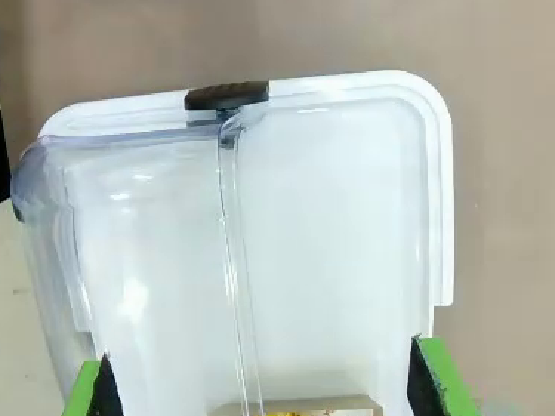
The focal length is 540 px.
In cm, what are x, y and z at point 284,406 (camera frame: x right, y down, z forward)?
(0.7, 16.7, 43.0)

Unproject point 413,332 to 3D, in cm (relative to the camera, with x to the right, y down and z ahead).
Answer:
(11.2, 10.2, 42.3)

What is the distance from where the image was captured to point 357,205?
400 mm

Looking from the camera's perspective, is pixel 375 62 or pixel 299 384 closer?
pixel 375 62

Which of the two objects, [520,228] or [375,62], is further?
[520,228]

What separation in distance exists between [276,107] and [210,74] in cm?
5.7

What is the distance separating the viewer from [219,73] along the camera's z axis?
0.38 m

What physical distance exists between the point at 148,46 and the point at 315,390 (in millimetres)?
311

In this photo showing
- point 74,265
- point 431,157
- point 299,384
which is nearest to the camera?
point 431,157

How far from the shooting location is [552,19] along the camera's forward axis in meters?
0.37

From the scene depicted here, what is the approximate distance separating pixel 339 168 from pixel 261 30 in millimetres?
116

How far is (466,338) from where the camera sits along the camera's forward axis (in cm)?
43.4

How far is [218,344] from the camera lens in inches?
16.96

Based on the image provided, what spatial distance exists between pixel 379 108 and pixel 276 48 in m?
0.09

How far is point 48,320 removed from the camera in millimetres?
392

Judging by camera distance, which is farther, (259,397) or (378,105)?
(259,397)

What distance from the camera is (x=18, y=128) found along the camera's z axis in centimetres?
39.3

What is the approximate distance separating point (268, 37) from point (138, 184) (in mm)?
147

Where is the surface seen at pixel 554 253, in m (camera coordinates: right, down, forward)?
(0.237, 0.040, 0.416)

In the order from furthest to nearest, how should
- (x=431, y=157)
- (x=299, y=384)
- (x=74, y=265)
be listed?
(x=299, y=384)
(x=74, y=265)
(x=431, y=157)

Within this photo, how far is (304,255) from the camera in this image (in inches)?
16.15

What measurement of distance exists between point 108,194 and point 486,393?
0.37m

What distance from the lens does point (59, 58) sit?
0.38 metres
